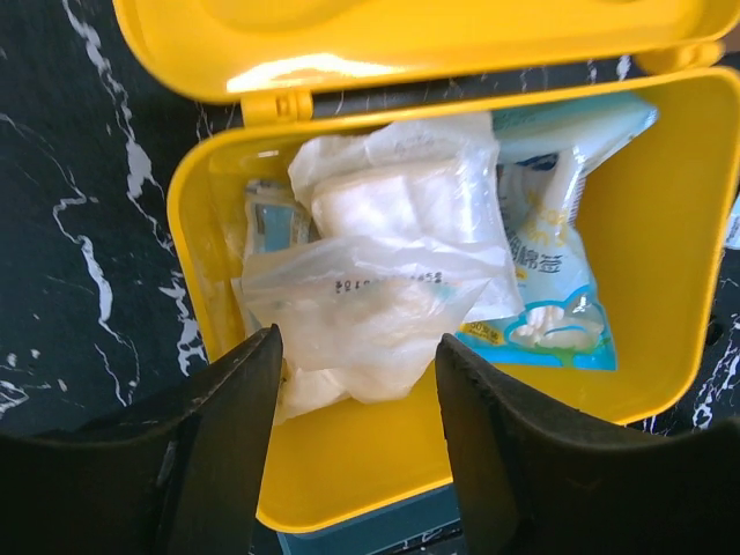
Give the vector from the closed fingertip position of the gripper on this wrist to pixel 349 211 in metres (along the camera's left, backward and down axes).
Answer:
(0.003, -0.051, -0.050)

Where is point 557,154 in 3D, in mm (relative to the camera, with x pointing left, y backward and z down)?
(-84, -193, -54)

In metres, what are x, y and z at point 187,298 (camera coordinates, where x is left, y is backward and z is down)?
(0.101, -0.264, 0.011)

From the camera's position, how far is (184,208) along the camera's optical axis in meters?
0.137

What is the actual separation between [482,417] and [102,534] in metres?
0.065

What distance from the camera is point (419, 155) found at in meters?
0.199

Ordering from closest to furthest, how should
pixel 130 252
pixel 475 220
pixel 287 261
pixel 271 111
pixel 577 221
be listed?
1. pixel 271 111
2. pixel 287 261
3. pixel 475 220
4. pixel 130 252
5. pixel 577 221

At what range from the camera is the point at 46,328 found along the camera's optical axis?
0.810 ft

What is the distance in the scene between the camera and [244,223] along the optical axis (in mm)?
243

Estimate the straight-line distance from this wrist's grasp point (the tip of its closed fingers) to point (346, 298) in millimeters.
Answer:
31

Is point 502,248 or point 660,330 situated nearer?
point 502,248

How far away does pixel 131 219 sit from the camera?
0.786 feet

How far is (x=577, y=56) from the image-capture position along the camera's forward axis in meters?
0.152

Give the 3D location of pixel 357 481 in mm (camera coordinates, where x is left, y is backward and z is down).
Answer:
(2, -201, 89)

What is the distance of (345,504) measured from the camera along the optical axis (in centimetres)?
19.1

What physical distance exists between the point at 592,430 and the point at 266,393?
87 mm

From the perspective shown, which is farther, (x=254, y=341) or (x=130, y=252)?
(x=130, y=252)

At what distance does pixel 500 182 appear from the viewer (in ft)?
0.727

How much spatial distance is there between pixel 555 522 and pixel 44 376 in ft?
0.936

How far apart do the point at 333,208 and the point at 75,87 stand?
13.8 cm

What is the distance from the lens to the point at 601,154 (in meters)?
0.192

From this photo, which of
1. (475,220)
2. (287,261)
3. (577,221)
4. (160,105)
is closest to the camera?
(287,261)

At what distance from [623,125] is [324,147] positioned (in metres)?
0.130

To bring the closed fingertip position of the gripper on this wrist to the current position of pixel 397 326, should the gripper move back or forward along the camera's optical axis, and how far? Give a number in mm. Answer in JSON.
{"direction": "forward", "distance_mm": 37}

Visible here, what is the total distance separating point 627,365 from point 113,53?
1.008 ft

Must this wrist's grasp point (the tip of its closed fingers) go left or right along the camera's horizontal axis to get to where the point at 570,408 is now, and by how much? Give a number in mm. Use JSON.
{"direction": "right", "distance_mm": 41}

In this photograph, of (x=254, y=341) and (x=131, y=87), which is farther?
(x=131, y=87)
